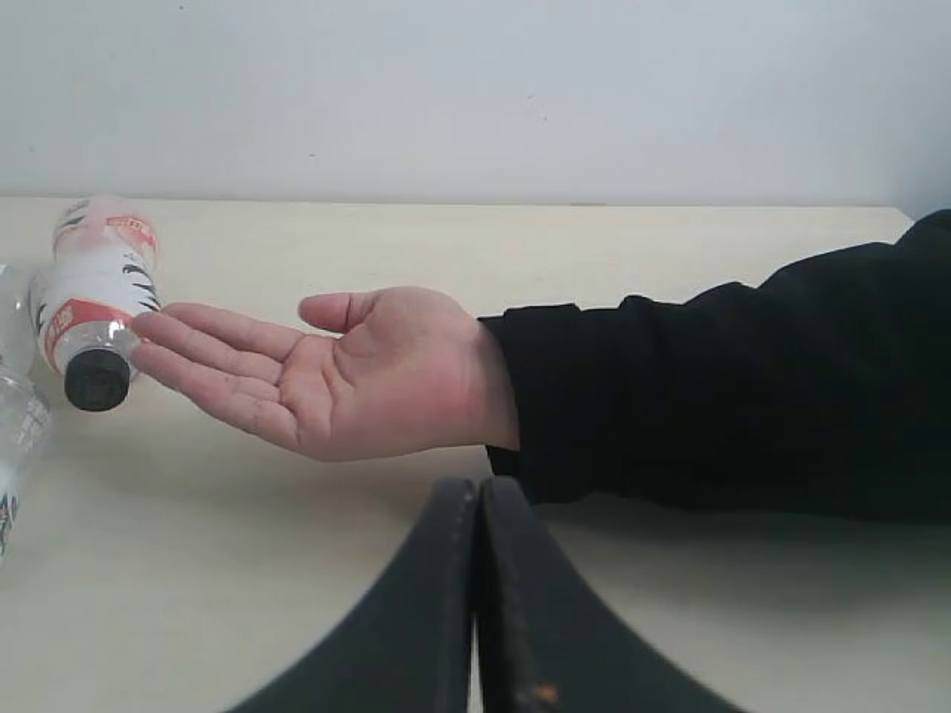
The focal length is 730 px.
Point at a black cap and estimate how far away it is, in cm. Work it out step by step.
Location: (97, 372)
Opposite edges: (98, 349), (98, 410)
Span in the image = 410 − 349 = 61 px
Physical span ≈ 3.2 cm
Distance from the camera = focal length × physical span ÷ span in the image = 730 × 3.2 ÷ 61 = 38.3 cm
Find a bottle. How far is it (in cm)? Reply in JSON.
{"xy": [97, 282], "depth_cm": 41.8}
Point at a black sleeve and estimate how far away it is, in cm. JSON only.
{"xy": [794, 392], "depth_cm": 28.4}
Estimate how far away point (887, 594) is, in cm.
34.2
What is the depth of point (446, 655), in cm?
6.9
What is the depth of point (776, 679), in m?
0.305
